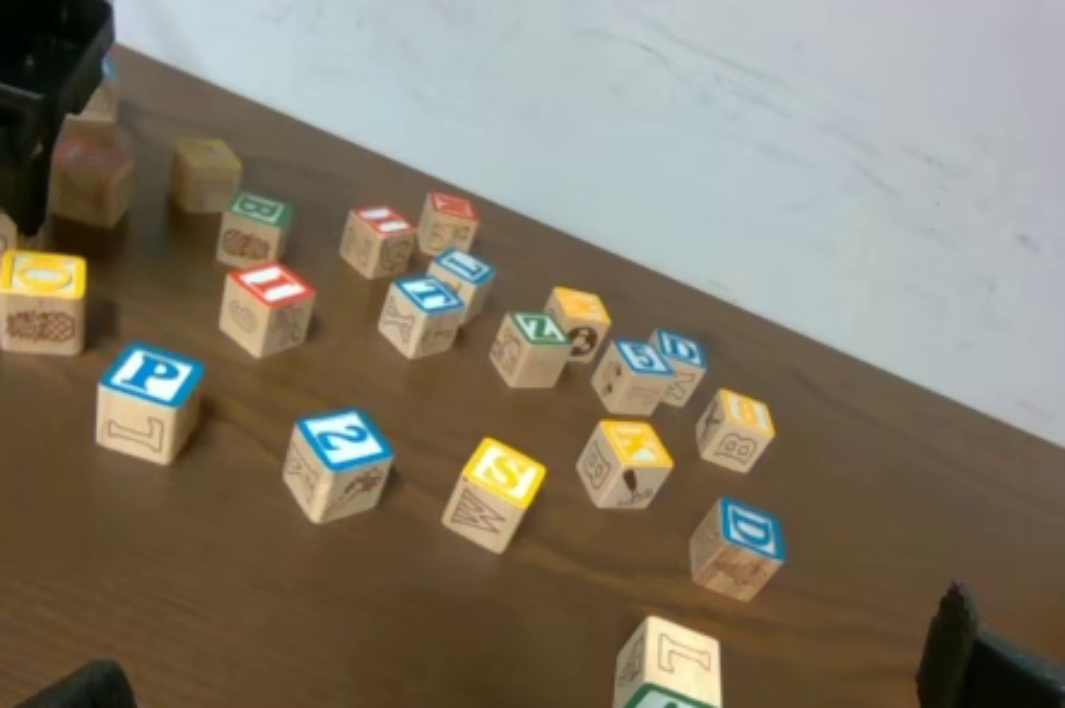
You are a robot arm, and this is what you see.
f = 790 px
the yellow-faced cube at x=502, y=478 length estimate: 4.1cm
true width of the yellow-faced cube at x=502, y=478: 2.8cm
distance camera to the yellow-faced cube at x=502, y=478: 31.9cm
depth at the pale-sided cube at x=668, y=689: 26.9cm
